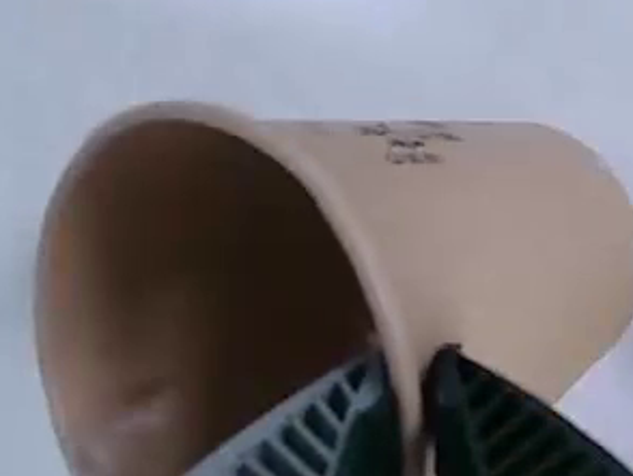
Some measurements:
- Estimate the real-world distance between the point at (128, 11) and the point at (29, 242). I need it in millimeters. A rough figure will do.
- 54 mm.
- How far is the point at (528, 80) from where the picture was taken? I need it in millimeters. A rough figure will do.
- 213 mm.
- Find out if the point at (629, 147) is farther than 300 mm from the camera
(yes/no)
- No.
- How far into the scene is the point at (128, 11), counting from the camera? I need it in millimeters. A rough figure will do.
- 220 mm.
- Find the distance between the point at (29, 242) and the camera. I need it in millimeters. A rough figure will do.
- 219 mm.
- Find the real distance, not the image one, between the point at (360, 3) and the point at (240, 37). I need it in millimeters. A rough figure will do.
- 28 mm.
- Between the point at (528, 80) and the point at (629, 147), what's the distance? I need it in millimeters. A rough figure will do.
- 27 mm.
